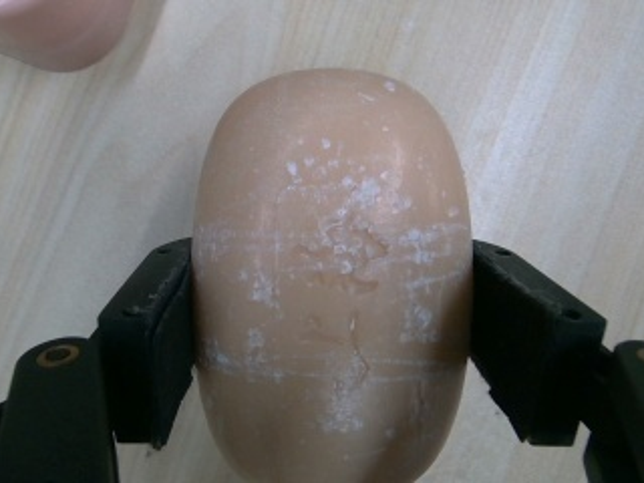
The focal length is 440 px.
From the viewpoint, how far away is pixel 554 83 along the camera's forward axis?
5.54 inches

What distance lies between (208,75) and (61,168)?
5.4cm

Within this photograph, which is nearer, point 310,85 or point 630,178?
point 310,85

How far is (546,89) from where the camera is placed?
141 millimetres

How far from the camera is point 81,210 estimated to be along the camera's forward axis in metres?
0.130

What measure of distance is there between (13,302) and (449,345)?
0.129 meters

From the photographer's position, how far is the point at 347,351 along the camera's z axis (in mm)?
74

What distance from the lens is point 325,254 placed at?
7.4cm

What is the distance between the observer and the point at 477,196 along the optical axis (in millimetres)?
140

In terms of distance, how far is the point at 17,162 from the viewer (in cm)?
12.8

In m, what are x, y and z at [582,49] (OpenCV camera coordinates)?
(0.081, -0.060, 0.141)

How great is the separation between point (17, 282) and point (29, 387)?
0.302 ft

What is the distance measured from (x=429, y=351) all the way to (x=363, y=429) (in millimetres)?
18

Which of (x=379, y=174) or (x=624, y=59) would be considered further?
(x=624, y=59)

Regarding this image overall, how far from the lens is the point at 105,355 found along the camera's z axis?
0.214 feet

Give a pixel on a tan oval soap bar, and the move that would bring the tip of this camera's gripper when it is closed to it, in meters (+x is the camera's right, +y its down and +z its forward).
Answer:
[331, 272], offset (0.000, -0.002, -0.040)

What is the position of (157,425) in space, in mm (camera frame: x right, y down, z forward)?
(-26, 30, 68)
